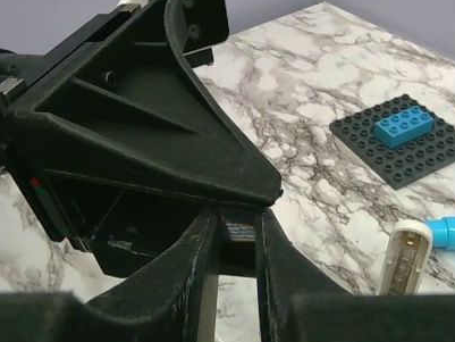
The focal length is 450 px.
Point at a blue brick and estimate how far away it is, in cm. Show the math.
Location: (413, 122)
Edges: (378, 138), (429, 115)
Size in the image = √((429 - 378)² + (138 - 115)²) = 56 px
Actual size ≈ 6.8 cm
Depth = focal length × actual size / size in the image = 450 × 6.8 / 56 = 54.6 cm
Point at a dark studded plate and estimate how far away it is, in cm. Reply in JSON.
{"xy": [401, 165], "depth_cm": 50.7}
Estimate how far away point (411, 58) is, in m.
0.70
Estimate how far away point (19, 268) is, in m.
0.44
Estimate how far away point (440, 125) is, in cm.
55.9
